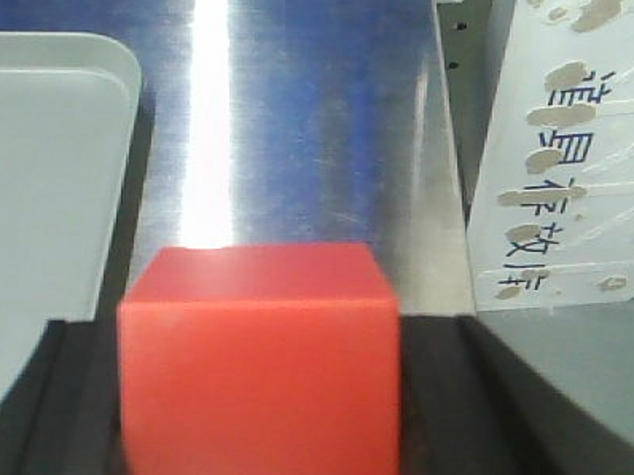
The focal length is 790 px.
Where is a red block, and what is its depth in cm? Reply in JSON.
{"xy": [262, 348], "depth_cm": 9.2}
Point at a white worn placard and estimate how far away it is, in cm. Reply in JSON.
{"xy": [630, 101], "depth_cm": 84.6}
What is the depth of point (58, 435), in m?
0.089
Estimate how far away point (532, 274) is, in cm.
107.6
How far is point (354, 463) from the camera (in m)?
0.094
